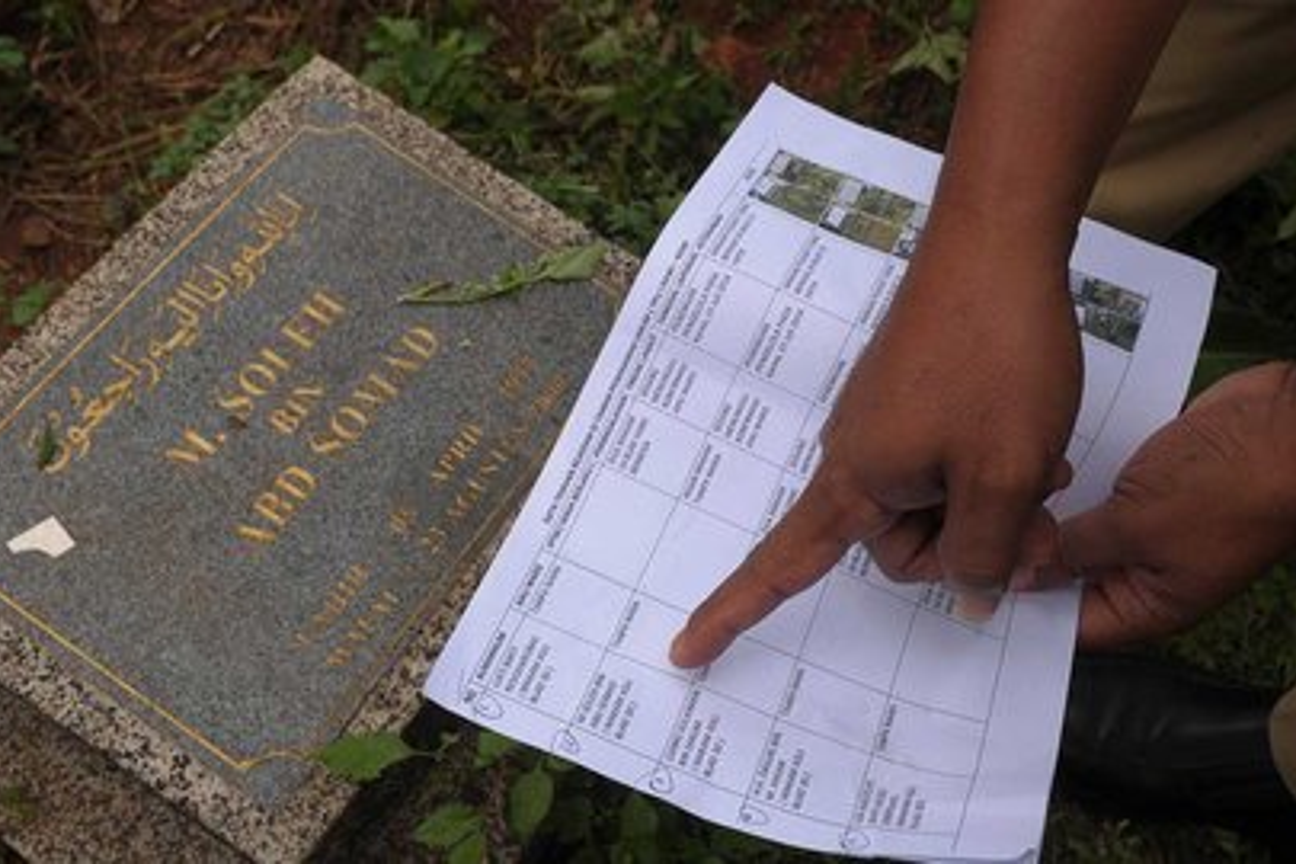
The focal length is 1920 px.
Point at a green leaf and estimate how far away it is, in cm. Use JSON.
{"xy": [513, 276], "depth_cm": 80.4}
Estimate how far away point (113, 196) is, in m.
0.94
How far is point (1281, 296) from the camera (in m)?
0.94
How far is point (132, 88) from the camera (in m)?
0.97
